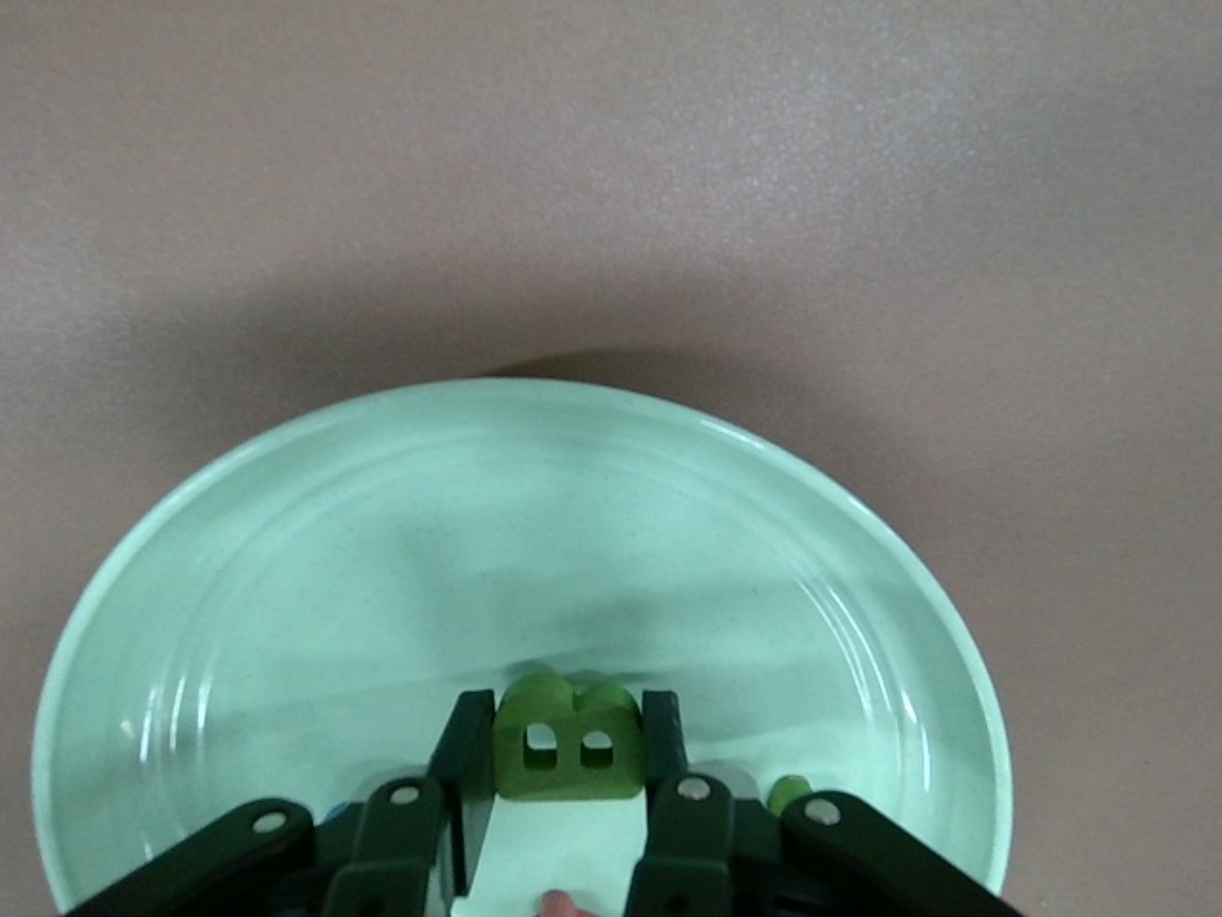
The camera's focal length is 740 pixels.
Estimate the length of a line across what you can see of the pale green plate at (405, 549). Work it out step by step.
Real span ≈ 17.1 cm
Edge pixels: (57, 648), (964, 629)
Apparent span = √((964 − 57)² + (648 − 629)²) = 907 px
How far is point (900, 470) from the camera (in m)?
0.155
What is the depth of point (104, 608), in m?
0.139
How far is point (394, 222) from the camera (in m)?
0.143
